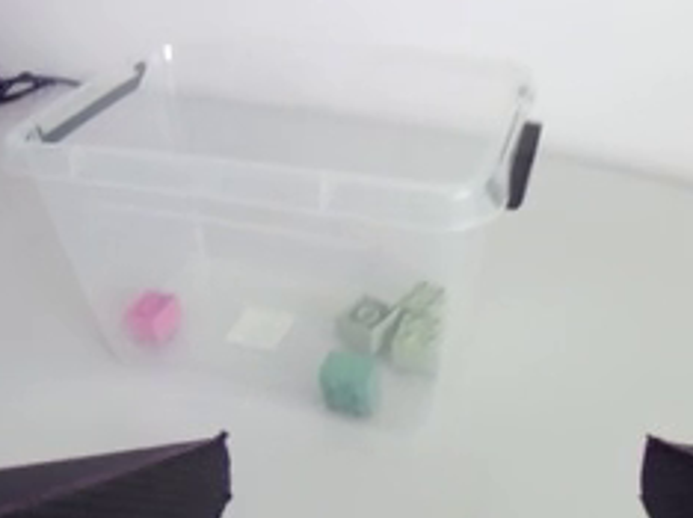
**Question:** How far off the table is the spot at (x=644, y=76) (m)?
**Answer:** Its height is 0.103 m.

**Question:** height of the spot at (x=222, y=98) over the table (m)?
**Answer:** It's 0.137 m up.

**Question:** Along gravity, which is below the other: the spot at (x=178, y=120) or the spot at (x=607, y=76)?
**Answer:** The spot at (x=607, y=76) is lower.

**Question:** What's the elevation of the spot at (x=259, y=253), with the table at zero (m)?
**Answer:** It's 0.127 m up.

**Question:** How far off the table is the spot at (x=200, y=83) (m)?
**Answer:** It's 0.149 m up.

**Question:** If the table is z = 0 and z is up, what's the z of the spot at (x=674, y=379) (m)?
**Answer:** Its height is 0.000 m.

